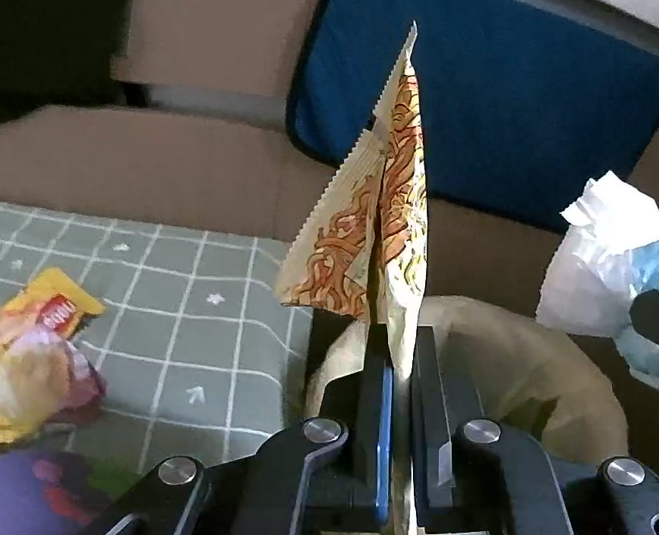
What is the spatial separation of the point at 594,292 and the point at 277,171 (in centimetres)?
31.9

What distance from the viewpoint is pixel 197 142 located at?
396mm

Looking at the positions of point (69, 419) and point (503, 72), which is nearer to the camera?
point (69, 419)

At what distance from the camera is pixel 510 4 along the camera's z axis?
0.323 meters

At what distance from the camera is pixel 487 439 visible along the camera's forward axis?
0.264 feet

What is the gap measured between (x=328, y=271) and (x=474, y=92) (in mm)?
300

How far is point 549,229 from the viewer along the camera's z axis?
463 mm

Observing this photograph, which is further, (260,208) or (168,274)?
(260,208)

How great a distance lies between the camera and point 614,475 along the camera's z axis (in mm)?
64

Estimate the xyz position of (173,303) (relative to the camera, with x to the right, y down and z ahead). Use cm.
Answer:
(-12.4, 3.1, 35.6)

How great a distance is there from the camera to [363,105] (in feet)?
1.217

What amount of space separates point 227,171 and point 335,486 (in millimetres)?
373

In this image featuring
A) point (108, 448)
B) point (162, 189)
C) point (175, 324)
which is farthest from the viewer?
point (162, 189)

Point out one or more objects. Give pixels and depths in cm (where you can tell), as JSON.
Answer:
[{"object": "green checked table", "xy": [167, 308], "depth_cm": 35.0}, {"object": "empty noodle-snack wrapper", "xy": [387, 218], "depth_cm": 12.0}, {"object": "trash bin", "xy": [586, 384], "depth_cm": 31.3}, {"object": "yellow wrapper", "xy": [39, 316]}, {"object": "hanging blue cloth", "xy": [510, 96], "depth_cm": 37.0}]

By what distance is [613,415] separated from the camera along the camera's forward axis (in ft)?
0.957

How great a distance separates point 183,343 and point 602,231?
28.0 cm

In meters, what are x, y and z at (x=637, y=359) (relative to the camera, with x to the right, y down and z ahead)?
(0.118, 0.040, 0.152)

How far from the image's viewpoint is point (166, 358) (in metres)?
0.311
